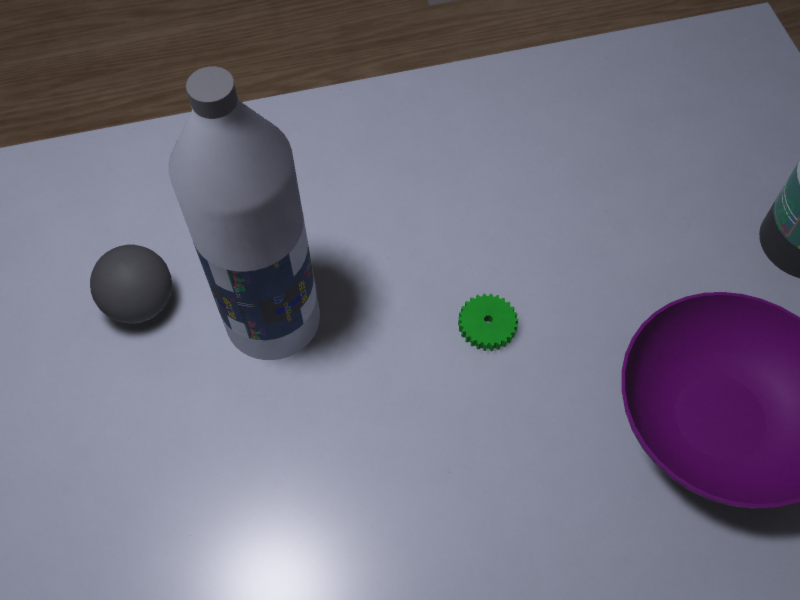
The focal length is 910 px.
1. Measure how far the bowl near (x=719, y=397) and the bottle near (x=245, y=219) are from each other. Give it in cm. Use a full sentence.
A straight line from the bowl near (x=719, y=397) to the bottle near (x=245, y=219) would be 44.6 centimeters long.
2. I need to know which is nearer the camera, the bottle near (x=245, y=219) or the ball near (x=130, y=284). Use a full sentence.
When the bottle near (x=245, y=219) and the ball near (x=130, y=284) are compared by distance to the camera, the closer is the bottle.
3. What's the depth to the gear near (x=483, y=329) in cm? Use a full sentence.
The estimated depth of the gear near (x=483, y=329) from the camera is 82.7 centimeters.
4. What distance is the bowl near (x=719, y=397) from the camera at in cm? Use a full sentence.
Along the camera's viewing axis, the bowl near (x=719, y=397) is 80.0 centimeters out.
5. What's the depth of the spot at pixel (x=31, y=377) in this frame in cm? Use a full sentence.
From where the picture was taken, the spot at pixel (x=31, y=377) is about 81.8 centimeters away.
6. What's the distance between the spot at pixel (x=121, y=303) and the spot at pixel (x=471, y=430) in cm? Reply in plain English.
Straight-line distance, the spot at pixel (x=121, y=303) to the spot at pixel (x=471, y=430): 32.4 centimeters.
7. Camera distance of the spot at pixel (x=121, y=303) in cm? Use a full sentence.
The depth of the spot at pixel (x=121, y=303) is 79.3 centimeters.
